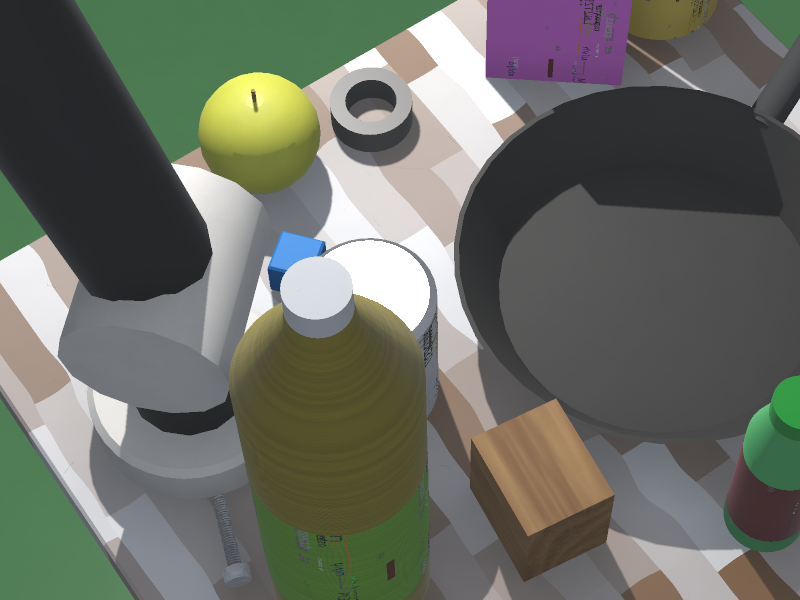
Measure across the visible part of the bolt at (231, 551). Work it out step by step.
Physical size: about 5.4 cm
Edges: (217, 495), (240, 586)
Size in pixels = sqrt((240 - 217)^2 + (586 - 495)^2) = 94 px
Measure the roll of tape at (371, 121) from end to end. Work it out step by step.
Physical size: about 5.5 cm
Edges: (371, 67), (371, 151)
Size in pixels = 151 - 67 = 84 px
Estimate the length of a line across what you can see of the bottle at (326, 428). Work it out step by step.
Physical size: about 8.5 cm
Edges: (238, 431), (426, 426)
Size in pixels = sqrt((426 - 238)^2 + (431 - 426)^2) = 188 px
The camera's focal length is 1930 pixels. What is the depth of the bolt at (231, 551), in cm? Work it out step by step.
Depth = focal length * physical size / size in pixels = 1930 * 5.4 / 94 = 110.9 cm
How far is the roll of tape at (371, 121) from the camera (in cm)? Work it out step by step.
Depth = focal length * physical size / size in pixels = 1930 * 5.5 / 84 = 126.4 cm
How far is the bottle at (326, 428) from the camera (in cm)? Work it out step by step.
Depth = focal length * physical size / size in pixels = 1930 * 8.5 / 188 = 87.3 cm
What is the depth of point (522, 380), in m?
1.076
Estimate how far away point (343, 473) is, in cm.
84.6
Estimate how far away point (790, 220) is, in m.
1.159
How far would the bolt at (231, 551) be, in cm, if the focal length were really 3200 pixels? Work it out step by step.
Depth = focal length * physical size / size in pixels = 3200 * 5.4 / 94 = 183.8 cm
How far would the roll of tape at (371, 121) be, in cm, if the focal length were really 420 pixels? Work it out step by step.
Depth = focal length * physical size / size in pixels = 420 * 5.5 / 84 = 27.5 cm
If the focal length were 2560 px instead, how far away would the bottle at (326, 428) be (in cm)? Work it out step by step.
Depth = focal length * physical size / size in pixels = 2560 * 8.5 / 188 = 115.7 cm
